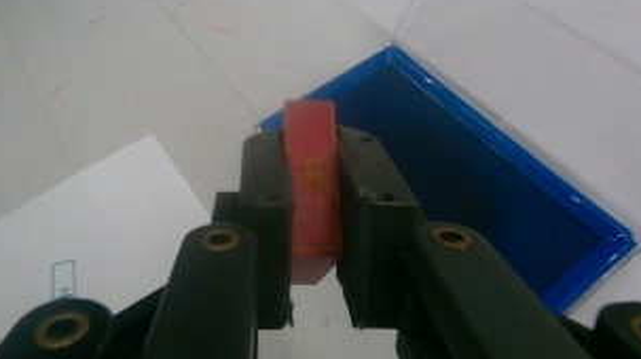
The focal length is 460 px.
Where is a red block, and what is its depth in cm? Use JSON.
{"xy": [312, 142], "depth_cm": 9.8}
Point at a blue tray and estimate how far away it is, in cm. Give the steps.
Location: (485, 189)
Edges: (342, 76), (597, 278)
Size in the image = √((597 − 342)² + (278 − 76)²) = 325 px
Real size ≈ 13.0 cm
Distance from the camera = focal length × real size / size in the image = 460 × 13.0 / 325 = 18.4 cm
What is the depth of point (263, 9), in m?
0.283
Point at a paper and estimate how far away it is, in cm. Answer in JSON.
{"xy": [83, 243], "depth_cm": 20.6}
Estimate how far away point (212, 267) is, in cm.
6.5
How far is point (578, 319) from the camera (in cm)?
17.1
